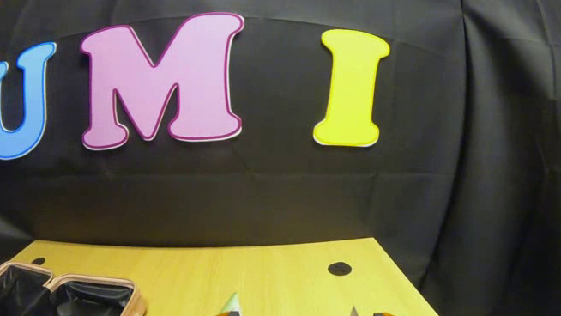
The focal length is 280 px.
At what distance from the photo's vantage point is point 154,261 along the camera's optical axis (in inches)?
24.09

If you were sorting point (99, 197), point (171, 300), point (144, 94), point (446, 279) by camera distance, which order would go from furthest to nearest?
point (446, 279)
point (99, 197)
point (144, 94)
point (171, 300)

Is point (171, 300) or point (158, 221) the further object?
point (158, 221)

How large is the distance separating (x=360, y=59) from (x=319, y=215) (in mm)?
458

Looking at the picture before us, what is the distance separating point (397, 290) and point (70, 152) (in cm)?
84.3

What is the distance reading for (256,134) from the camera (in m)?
0.603

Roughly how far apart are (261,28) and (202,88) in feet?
0.637

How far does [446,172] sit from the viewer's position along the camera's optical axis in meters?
0.722

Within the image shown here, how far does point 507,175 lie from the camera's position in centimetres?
57.9

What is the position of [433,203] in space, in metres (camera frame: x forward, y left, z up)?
(0.742, -0.471, -0.147)

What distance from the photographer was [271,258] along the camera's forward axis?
652mm

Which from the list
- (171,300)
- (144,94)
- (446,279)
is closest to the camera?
(171,300)

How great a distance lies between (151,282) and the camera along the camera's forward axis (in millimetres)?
522

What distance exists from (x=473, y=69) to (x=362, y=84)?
15.66 inches

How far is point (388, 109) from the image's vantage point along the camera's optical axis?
2.101 ft

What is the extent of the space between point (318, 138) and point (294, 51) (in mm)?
235

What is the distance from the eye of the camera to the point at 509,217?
1.851 feet

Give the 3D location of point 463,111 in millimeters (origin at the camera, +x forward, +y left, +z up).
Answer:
(683, -537, 182)

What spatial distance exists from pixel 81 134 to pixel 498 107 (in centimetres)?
108.9

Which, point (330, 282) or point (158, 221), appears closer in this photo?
point (330, 282)

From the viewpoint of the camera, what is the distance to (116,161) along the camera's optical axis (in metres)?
0.562

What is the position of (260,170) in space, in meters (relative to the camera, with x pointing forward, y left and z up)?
(0.629, 0.046, -0.032)
